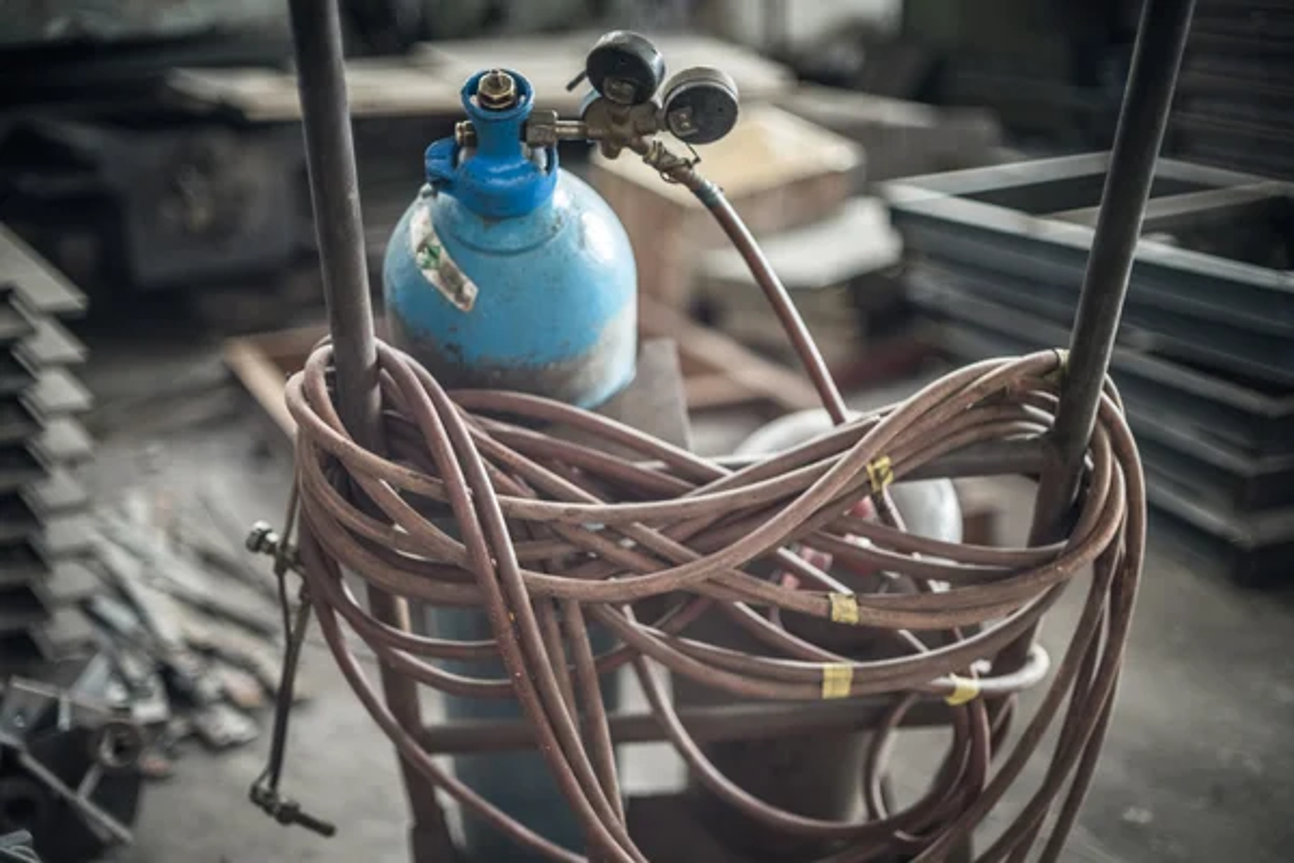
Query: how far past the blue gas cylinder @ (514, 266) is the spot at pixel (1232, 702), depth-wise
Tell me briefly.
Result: Around 0.67 metres, I think.
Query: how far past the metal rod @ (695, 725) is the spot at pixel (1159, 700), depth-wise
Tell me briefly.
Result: Around 0.58 metres, I think.
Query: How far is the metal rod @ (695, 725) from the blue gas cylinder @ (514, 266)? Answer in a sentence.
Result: It comes to 0.45 metres.
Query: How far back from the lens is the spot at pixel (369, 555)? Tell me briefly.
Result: 1.39 metres, roughly.
